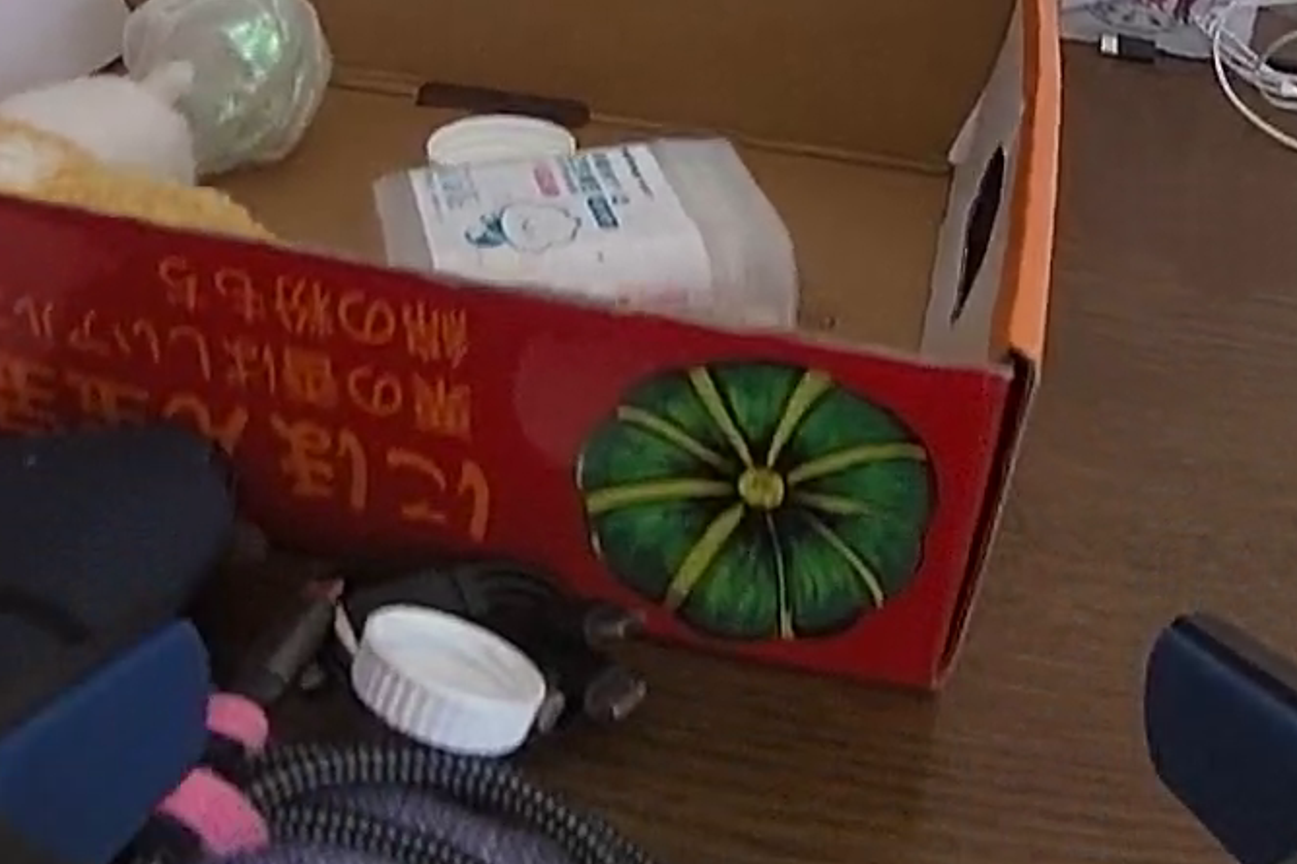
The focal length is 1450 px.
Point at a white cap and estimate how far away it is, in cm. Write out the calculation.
Location: (445, 682)
Opposite edges: (356, 649), (538, 715)
Apparent size = sqrt((538 - 356)**2 + (715 - 649)**2) = 194 px
Actual size ~ 3.0 cm
Depth = focal length * actual size / apparent size = 1450 * 3.0 / 194 = 22.4 cm
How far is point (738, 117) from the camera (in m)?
0.453
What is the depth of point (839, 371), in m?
0.221
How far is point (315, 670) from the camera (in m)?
0.223
